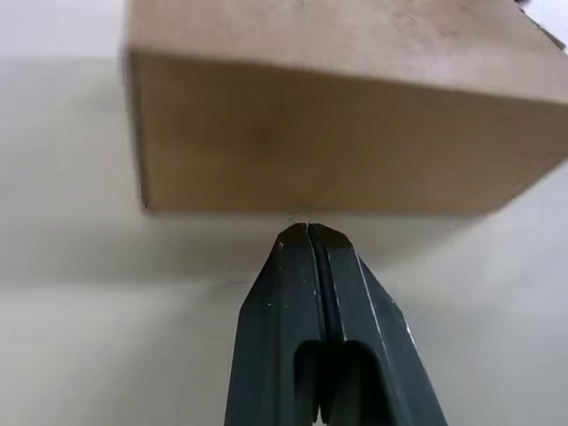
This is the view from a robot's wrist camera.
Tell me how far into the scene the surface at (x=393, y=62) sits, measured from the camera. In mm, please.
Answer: 81
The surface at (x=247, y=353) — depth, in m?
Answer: 0.057
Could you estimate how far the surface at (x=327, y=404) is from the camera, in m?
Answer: 0.063
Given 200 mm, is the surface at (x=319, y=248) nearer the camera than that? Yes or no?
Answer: Yes
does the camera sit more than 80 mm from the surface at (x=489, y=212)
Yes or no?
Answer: Yes
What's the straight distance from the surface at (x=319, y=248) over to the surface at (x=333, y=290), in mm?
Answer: 13
